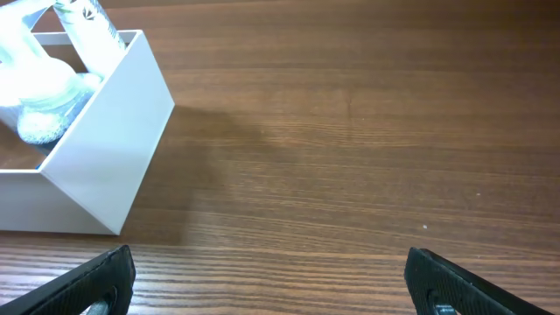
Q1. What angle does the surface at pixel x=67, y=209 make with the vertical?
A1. Approximately 1°

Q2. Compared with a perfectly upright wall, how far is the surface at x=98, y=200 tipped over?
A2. Approximately 1°

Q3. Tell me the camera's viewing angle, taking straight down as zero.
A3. Approximately 39°

